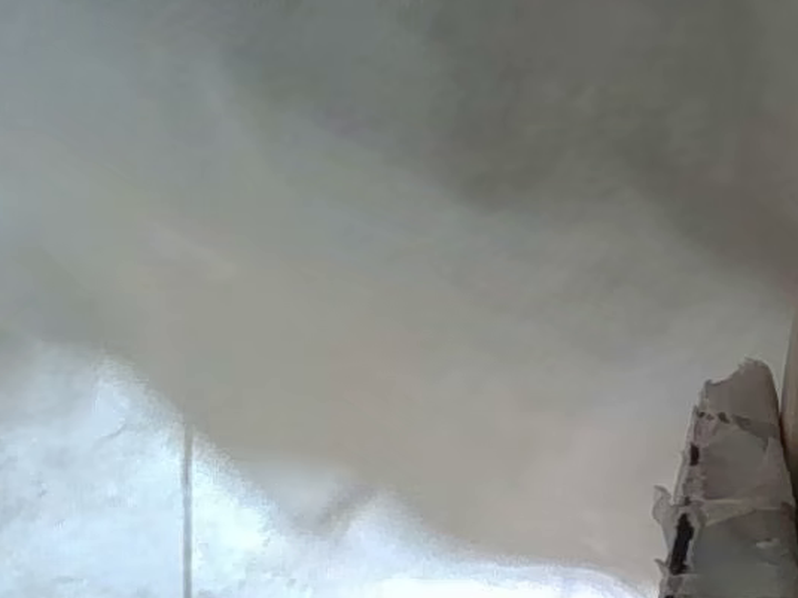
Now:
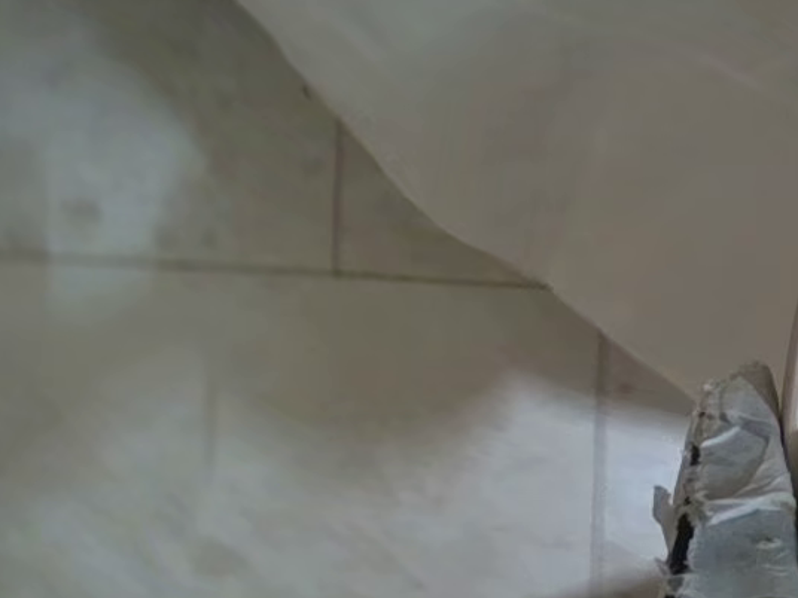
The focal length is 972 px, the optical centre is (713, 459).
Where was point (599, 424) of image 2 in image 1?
[186, 459]
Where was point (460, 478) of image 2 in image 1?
[10, 522]
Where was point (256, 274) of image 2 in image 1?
out of view
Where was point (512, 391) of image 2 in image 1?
[76, 421]
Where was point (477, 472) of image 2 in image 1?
[31, 514]
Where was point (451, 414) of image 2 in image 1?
out of view
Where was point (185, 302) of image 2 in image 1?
out of view
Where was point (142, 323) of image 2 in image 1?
out of view
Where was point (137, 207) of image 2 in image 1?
out of view
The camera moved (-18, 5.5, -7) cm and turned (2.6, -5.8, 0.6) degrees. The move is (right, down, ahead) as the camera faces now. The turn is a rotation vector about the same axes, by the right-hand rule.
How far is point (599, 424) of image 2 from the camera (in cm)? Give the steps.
In image 1: (186, 459)
Lens distortion: small
With the camera's turn undone = (186, 459) rotated by (-2.6, 5.8, -0.6) degrees = (307, 507)
Shift in x = 307 − 599 = -292 px
Pixels from centre = 307 − 713 = -406 px
Depth = (focal length × move right − pixels from centre × move ahead) / shift = (972 × (-18) − (-406) × (-7)) / (-292) = (-17496 − 2842) / (-292) = -20338 / (-292) = 69.7 cm
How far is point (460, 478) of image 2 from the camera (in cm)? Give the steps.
In image 1: (10, 522)
Lens distortion: too large to triangulate
Estimated depth ≈ 67.2 cm
